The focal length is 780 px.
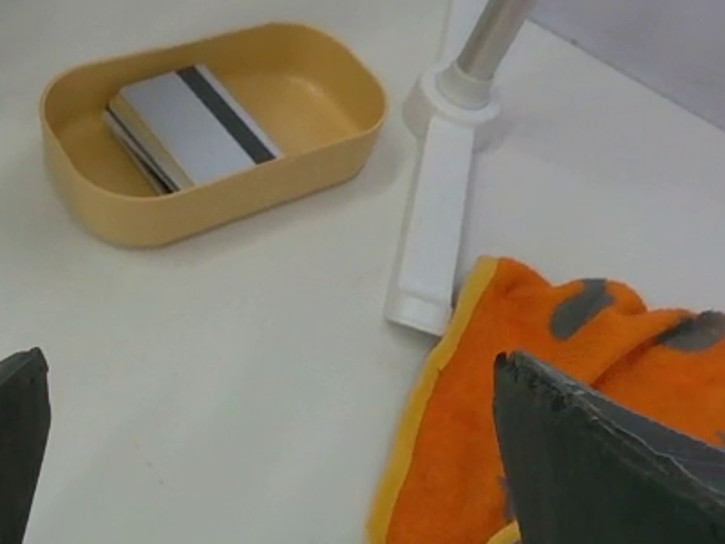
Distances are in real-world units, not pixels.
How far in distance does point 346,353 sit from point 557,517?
10.74 inches

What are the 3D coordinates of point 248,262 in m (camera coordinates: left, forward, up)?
(0.060, 0.405, 0.005)

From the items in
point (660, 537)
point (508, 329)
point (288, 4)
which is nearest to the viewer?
point (660, 537)

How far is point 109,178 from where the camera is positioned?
403 millimetres

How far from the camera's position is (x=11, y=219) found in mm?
378

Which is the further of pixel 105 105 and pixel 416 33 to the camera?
pixel 416 33

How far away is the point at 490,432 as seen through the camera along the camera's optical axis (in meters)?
0.367

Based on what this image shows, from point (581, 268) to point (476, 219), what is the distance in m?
0.067

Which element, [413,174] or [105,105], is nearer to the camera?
[105,105]

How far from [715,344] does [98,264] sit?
1.003 ft

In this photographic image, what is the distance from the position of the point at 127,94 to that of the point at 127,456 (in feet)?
0.636

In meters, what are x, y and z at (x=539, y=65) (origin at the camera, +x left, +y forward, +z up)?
(-0.127, 0.588, 0.150)

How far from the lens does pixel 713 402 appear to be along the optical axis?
1.257 ft

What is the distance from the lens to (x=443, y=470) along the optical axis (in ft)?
1.162

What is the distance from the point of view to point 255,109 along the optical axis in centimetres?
47.0

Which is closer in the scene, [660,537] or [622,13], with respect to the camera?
[660,537]

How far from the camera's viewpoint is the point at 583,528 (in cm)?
10.9

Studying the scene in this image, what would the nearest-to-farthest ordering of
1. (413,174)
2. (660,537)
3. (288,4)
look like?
1. (660,537)
2. (413,174)
3. (288,4)

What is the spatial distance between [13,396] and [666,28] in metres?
0.598

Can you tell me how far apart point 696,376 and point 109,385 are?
0.277m

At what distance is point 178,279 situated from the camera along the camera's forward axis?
38.6 centimetres

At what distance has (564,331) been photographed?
402mm

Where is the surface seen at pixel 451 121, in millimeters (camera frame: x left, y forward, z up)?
(-52, 484, 91)
